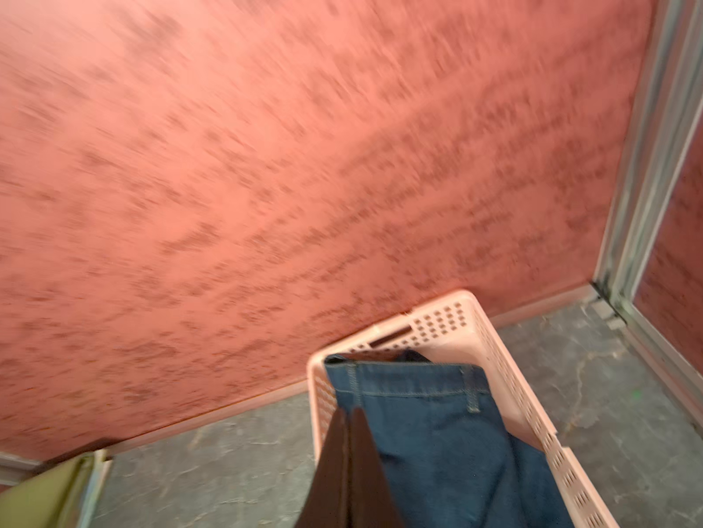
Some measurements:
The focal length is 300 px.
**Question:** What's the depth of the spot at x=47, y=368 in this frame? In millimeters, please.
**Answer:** 431 mm.

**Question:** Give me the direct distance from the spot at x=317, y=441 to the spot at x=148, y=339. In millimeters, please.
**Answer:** 266 mm.

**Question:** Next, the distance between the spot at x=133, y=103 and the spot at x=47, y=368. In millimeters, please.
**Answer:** 443 mm.

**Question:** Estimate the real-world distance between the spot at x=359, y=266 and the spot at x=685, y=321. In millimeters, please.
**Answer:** 393 mm.

